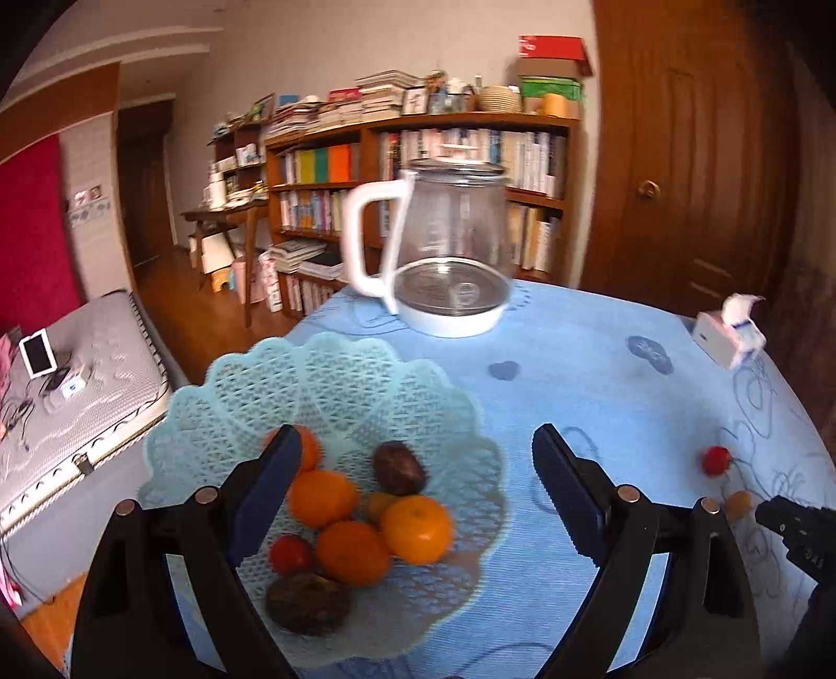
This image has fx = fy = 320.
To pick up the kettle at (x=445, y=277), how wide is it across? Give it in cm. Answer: 18 cm
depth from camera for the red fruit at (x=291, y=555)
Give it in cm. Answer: 13 cm
